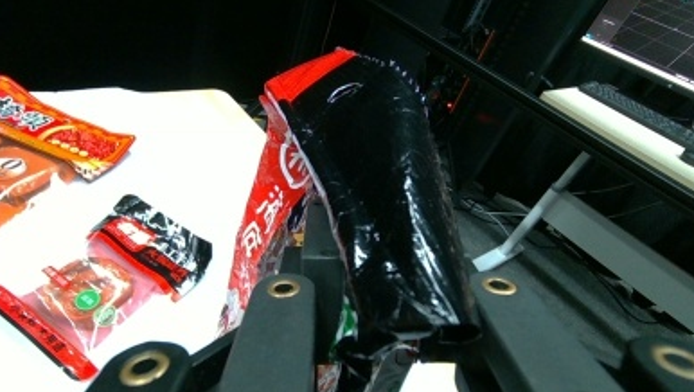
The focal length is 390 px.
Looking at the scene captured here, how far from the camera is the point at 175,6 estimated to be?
3.894 feet

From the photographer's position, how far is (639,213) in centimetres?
162.4

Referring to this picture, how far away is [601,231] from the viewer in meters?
1.469

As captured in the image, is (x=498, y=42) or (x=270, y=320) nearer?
(x=270, y=320)

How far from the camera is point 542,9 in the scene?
153.3 cm

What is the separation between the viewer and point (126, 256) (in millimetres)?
347

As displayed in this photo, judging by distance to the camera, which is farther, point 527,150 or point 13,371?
point 527,150

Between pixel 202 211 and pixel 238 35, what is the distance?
3.803ft

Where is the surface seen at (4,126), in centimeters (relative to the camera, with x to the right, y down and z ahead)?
(-38.2, -7.7, 42.1)

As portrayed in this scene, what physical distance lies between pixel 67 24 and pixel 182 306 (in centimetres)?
104.2

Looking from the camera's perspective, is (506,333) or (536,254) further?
(536,254)

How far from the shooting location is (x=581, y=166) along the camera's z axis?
1.408 metres

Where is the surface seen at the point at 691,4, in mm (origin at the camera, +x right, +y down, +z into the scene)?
(999, -557, 1166)

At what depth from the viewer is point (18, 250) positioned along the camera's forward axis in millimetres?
333

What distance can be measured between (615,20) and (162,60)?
1.481 meters

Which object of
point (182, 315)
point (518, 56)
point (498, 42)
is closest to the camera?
point (182, 315)

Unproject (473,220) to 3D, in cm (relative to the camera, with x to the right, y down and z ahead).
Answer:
(60.2, 11.6, 187.9)

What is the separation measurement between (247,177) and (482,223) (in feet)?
5.168

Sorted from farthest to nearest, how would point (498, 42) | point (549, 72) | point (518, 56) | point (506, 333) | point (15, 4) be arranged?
1. point (498, 42)
2. point (518, 56)
3. point (549, 72)
4. point (15, 4)
5. point (506, 333)

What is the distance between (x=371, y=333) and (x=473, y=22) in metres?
2.037

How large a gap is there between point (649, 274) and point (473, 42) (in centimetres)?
119.3

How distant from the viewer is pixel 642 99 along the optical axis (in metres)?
1.394

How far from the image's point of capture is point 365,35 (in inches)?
57.81
